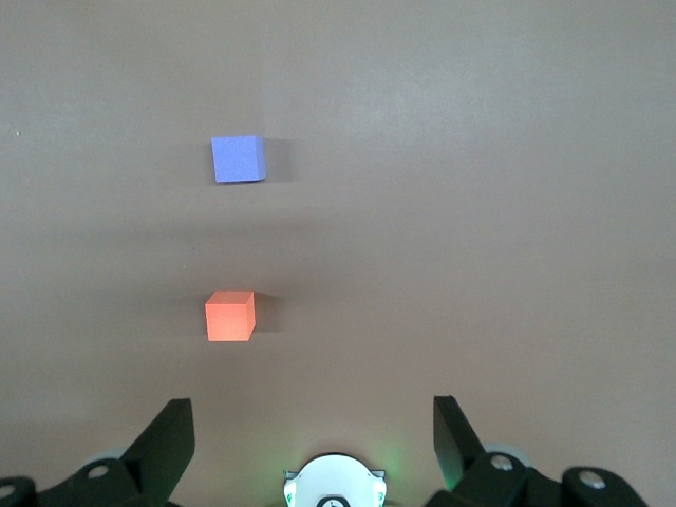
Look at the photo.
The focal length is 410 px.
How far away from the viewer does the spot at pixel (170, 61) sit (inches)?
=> 23.1 inches
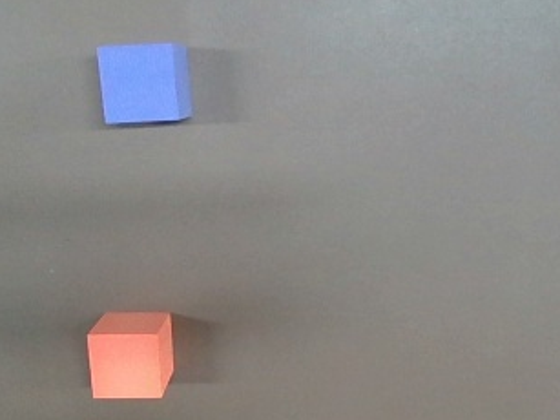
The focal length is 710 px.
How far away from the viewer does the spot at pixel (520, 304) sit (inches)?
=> 25.5 inches
